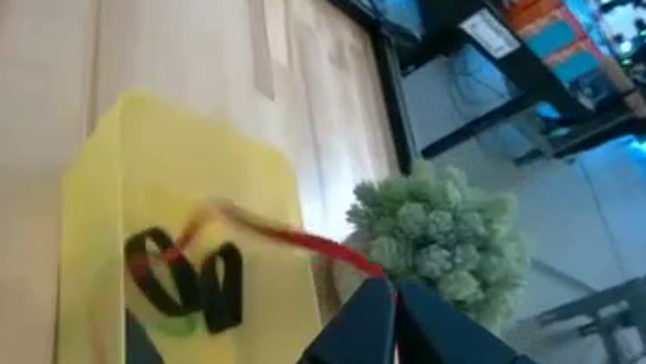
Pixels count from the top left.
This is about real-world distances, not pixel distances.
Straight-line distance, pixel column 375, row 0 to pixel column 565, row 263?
119.0 inches

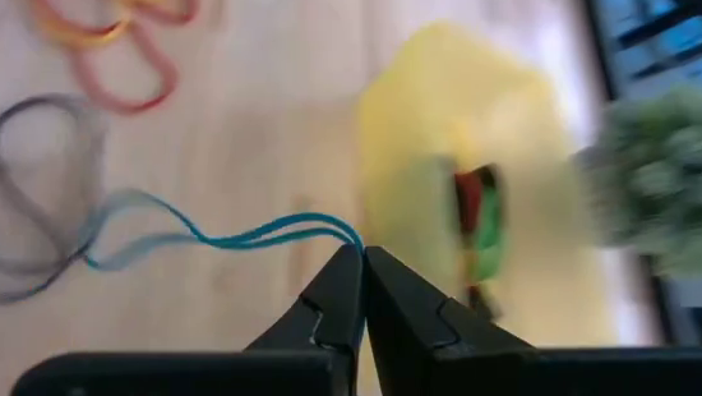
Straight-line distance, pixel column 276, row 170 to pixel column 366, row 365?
4.3 inches

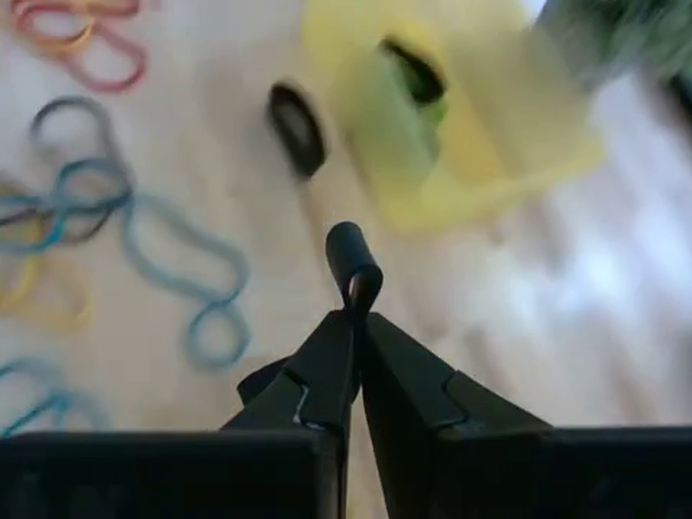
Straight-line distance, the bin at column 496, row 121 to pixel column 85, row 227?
10.8 inches

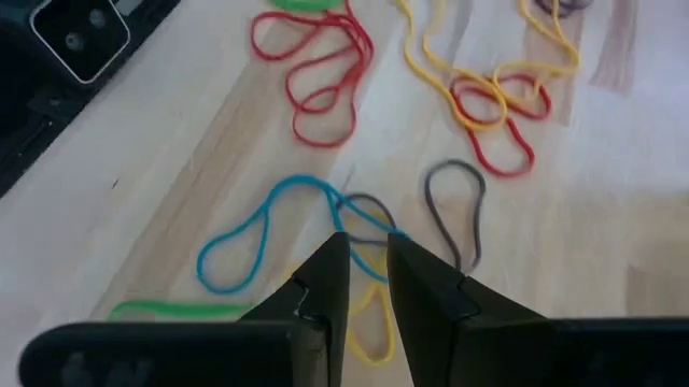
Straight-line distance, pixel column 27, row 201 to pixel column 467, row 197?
9.1 inches

